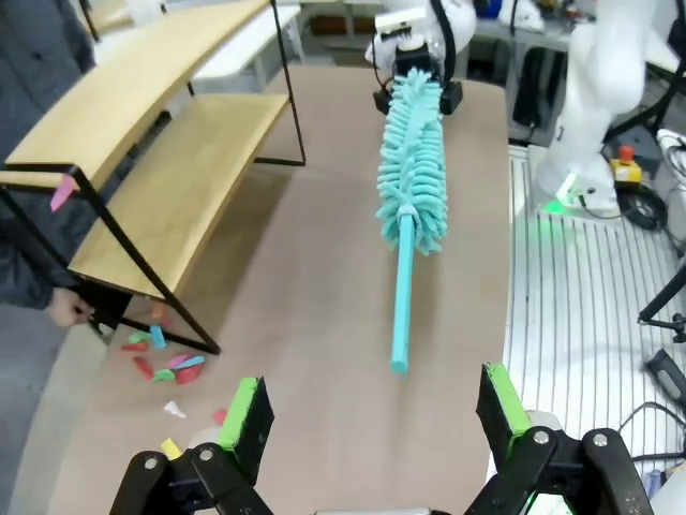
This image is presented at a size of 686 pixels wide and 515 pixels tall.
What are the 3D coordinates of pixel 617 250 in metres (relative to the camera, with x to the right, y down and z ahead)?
(0.623, -0.032, 0.748)

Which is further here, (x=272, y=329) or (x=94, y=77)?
(x=272, y=329)

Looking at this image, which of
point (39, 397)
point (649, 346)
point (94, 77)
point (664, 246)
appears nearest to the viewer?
point (94, 77)

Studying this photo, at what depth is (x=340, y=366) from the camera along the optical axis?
51.6 cm

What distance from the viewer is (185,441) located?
1.518 feet

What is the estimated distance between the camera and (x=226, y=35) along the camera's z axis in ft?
1.29

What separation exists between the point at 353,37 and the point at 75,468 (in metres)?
3.39

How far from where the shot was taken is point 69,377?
1355mm

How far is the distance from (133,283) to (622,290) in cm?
89.3

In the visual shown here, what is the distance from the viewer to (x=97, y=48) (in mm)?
1408

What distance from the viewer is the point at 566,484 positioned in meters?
0.09

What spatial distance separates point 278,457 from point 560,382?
0.50 meters

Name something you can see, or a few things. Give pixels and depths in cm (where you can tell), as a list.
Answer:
- shelf [161,161]: 54.1 cm
- pink scrap [61,190]: 26.0 cm
- duster handle [402,302]

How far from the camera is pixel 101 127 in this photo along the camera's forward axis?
304 mm

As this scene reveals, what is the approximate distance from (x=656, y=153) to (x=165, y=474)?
126.6 centimetres

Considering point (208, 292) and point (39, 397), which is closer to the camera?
point (208, 292)

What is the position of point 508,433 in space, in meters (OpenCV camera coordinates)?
(0.047, 0.049, 0.099)

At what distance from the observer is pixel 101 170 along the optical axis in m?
0.27
